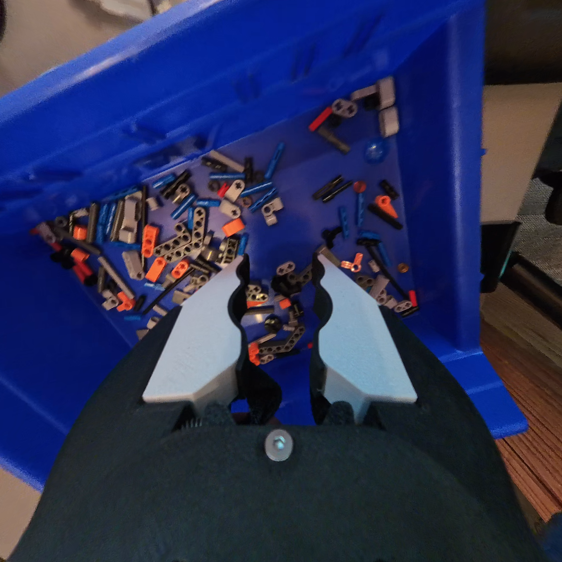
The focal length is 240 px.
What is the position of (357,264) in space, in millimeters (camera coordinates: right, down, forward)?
(61, -13, 187)

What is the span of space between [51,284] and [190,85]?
0.177 m

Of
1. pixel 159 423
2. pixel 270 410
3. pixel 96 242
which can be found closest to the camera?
pixel 159 423

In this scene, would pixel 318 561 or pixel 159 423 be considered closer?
pixel 318 561

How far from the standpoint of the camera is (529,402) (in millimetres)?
299

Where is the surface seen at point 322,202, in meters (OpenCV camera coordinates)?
(0.030, -0.057, 0.172)

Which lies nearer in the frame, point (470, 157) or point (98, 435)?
point (98, 435)

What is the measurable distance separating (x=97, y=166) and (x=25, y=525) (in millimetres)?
671

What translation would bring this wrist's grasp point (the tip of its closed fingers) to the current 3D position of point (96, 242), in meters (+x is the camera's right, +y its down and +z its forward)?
(-0.139, -0.014, 0.026)

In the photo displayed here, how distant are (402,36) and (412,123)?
45 mm

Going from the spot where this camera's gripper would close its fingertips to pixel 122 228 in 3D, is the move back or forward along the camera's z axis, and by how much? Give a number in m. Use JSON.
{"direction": "forward", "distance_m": 0.019}

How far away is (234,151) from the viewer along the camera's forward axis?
156mm

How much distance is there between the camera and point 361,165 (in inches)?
6.39

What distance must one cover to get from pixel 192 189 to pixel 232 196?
3.0 cm

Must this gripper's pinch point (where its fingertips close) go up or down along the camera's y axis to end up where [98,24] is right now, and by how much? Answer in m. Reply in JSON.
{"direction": "up", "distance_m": 0.126}

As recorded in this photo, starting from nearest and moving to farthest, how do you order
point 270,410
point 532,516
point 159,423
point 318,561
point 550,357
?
point 318,561, point 159,423, point 270,410, point 550,357, point 532,516

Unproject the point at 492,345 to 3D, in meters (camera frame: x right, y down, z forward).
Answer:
(0.315, 0.096, 0.351)

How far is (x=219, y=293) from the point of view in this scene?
100 millimetres

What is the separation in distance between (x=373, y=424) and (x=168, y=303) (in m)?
0.188

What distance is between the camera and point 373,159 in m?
0.160

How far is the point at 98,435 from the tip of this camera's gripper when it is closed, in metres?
0.118

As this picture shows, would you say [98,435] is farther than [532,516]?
No

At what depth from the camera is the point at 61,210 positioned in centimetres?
15.5

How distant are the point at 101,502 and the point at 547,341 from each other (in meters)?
0.489

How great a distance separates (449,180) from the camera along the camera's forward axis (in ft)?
0.420

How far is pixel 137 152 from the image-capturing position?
0.115 metres

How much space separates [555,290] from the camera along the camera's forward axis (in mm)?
216
